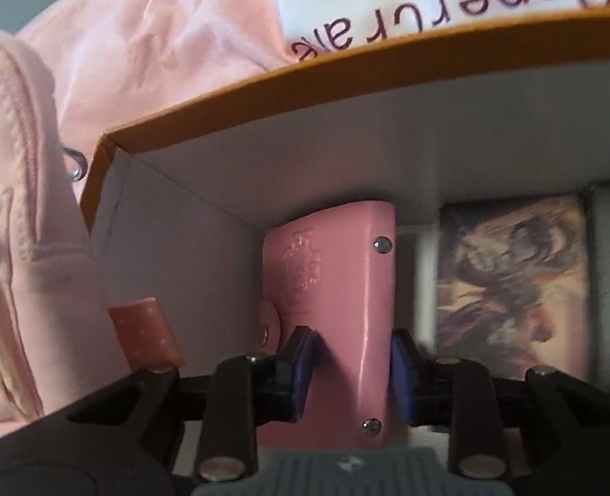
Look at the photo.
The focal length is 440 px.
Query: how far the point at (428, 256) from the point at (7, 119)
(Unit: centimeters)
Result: Around 16.1 centimeters.
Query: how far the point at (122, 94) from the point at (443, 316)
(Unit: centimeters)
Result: Around 26.5 centimeters.
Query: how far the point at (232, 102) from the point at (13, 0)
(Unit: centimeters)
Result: Around 137.7 centimeters.
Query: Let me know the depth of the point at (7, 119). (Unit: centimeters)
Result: The depth is 7.7 centimeters.
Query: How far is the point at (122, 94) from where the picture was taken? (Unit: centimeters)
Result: Approximately 29.0 centimeters.
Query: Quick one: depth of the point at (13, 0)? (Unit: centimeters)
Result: Close to 94.6 centimeters.
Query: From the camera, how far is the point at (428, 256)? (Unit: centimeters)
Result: I'd estimate 18.3 centimeters.
